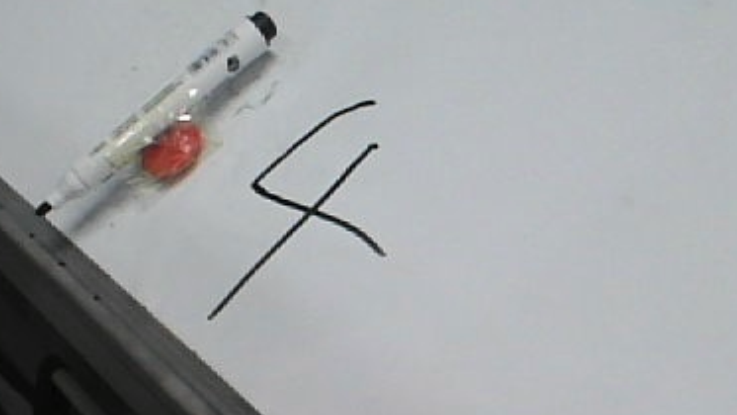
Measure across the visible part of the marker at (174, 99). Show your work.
Actual span ≈ 13.0 cm
Opposite edges: (36, 212), (271, 21)
Span in pixels = sqrt((271 - 36)^2 + (212 - 21)^2) = 303 px
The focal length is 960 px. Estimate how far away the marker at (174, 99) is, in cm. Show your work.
Distance = focal length * actual span / span in pixels = 960 * 13.0 / 303 = 41.2 cm
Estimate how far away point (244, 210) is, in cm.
39.1
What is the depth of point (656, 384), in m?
0.277
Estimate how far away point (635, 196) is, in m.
0.308
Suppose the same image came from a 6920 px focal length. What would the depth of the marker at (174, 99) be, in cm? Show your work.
Distance = focal length * actual span / span in pixels = 6920 * 13.0 / 303 = 296.9 cm
